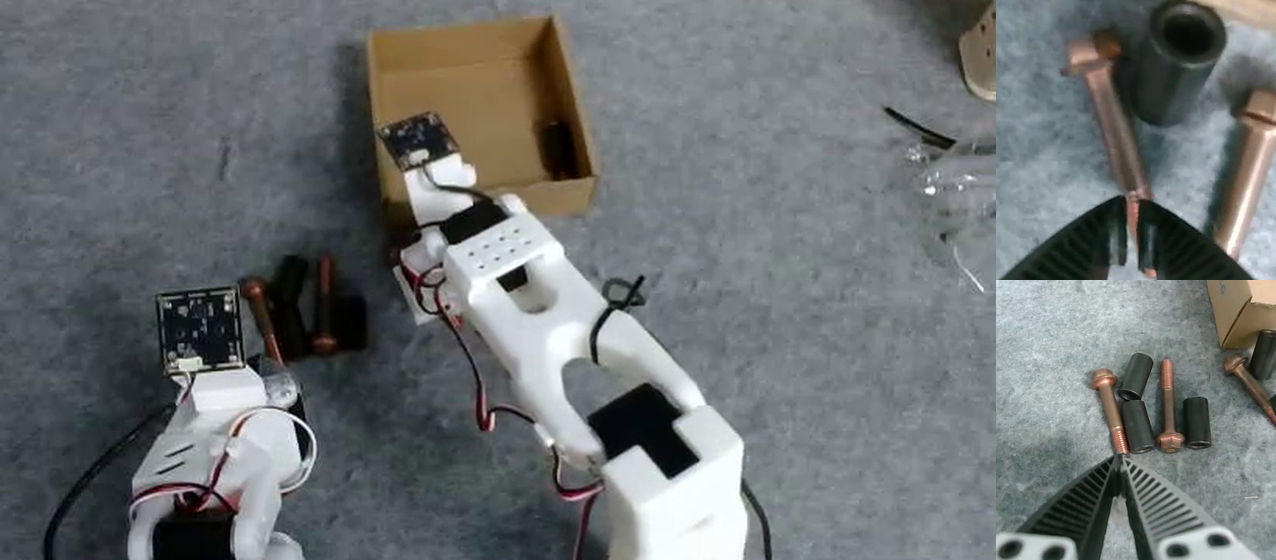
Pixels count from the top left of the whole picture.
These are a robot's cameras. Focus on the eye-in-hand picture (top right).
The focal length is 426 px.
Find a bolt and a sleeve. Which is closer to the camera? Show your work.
Bolt: pixel (1114, 125), depth ≈ 11.9 cm
Sleeve: pixel (1176, 60), depth ≈ 9.1 cm
Compare the depths: 9.1 < 11.9
Closer to the camera: sleeve
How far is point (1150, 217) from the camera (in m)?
0.114
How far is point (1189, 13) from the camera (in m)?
0.097
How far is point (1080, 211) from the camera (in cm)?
13.3
